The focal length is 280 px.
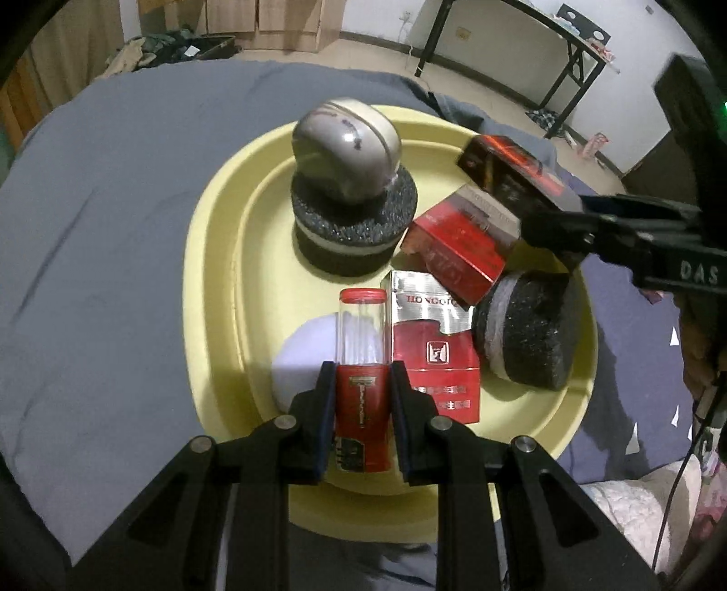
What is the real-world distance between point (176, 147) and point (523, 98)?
2.17 m

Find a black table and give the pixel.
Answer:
(586, 92)

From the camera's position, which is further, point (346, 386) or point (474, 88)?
point (474, 88)

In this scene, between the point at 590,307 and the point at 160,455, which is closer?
the point at 160,455

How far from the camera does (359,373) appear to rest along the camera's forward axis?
10.7cm

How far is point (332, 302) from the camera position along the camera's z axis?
0.15m

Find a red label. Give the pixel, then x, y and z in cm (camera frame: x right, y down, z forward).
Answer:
(363, 409), at (0.0, 4.4, 10.3)

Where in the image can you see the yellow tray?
[213, 254]

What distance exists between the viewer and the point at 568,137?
1356mm

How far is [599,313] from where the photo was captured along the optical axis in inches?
7.89

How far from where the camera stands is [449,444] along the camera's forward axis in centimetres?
6.6

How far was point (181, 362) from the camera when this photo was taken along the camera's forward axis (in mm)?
138

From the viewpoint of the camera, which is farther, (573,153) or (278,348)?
(573,153)

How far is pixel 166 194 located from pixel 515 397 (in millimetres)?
297

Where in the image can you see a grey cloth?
(100, 227)

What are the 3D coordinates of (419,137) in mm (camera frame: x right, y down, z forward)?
(42, -120, 181)

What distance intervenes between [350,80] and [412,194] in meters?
0.21

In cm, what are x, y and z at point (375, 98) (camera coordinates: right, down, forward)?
(1.2, -20.1, 22.7)

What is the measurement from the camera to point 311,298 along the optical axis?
6.02 inches

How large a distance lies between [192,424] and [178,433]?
1.2cm

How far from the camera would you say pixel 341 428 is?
4.07 inches
